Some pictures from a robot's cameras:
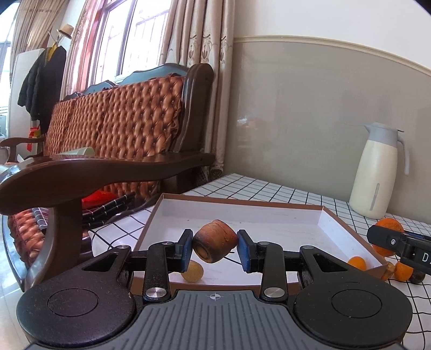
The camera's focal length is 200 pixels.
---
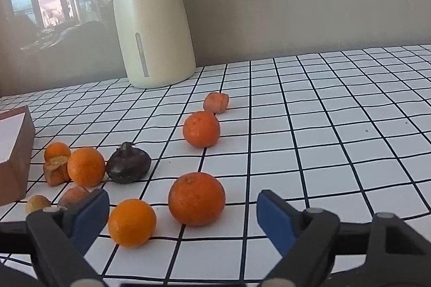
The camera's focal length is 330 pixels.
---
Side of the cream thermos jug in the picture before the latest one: right.
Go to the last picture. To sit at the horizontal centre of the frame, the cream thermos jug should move right.
